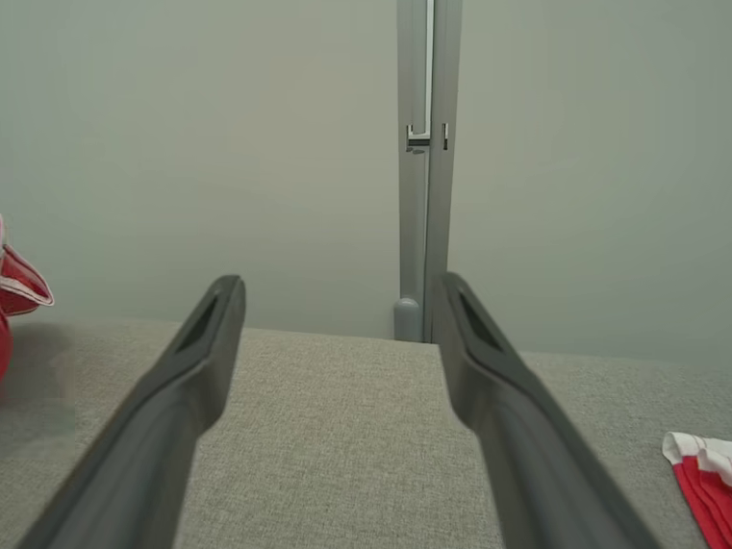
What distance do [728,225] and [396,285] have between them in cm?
37.5

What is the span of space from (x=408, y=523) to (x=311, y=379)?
12.6 cm

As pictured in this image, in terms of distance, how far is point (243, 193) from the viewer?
0.620m

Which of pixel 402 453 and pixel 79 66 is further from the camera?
pixel 79 66

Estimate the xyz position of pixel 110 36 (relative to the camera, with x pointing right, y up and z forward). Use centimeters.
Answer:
(-31.5, 29.6, 54.2)

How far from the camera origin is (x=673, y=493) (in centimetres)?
26.2

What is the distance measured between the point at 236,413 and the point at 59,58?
545 mm

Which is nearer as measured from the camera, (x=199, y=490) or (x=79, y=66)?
(x=199, y=490)

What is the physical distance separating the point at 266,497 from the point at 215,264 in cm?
47.4

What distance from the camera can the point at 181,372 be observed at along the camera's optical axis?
3.15 inches

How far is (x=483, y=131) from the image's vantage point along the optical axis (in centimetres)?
55.4

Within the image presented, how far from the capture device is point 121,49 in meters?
0.548

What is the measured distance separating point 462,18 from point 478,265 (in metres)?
0.294

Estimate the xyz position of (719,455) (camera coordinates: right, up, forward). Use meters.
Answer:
(0.180, -0.092, 0.258)

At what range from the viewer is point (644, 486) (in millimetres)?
265

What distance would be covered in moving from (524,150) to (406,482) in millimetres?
418

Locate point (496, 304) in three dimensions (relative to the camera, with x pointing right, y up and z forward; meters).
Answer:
(0.172, -0.039, 0.650)

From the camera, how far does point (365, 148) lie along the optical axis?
580mm

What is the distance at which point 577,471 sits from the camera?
6.8cm

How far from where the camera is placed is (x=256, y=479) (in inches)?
10.23

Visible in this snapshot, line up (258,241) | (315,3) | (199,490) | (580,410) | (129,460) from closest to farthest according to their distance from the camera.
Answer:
(129,460) < (199,490) < (580,410) < (315,3) < (258,241)

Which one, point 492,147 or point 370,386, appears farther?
point 492,147

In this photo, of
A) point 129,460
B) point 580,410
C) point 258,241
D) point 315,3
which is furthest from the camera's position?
point 258,241
